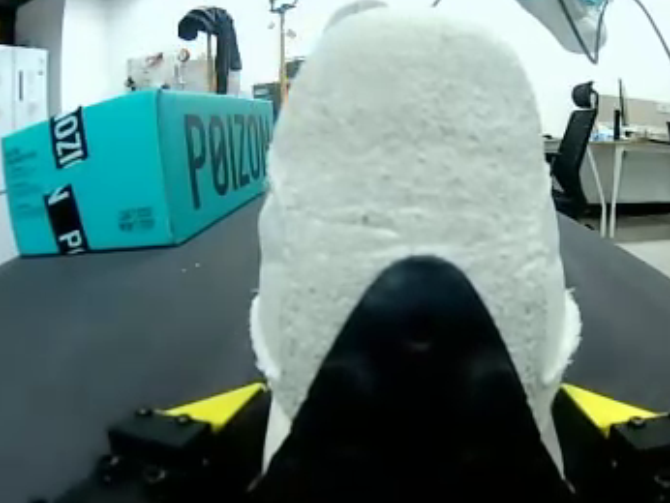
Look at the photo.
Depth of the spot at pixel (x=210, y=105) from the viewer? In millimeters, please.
Depth: 467 millimeters.

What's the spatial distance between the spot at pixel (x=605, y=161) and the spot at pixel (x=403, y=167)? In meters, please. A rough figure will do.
Somewhere around 3.38 meters.

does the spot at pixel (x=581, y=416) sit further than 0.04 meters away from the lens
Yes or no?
Yes

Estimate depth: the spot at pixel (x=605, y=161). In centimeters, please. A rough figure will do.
Close to 265 centimeters.

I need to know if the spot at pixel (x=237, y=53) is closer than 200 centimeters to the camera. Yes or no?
No

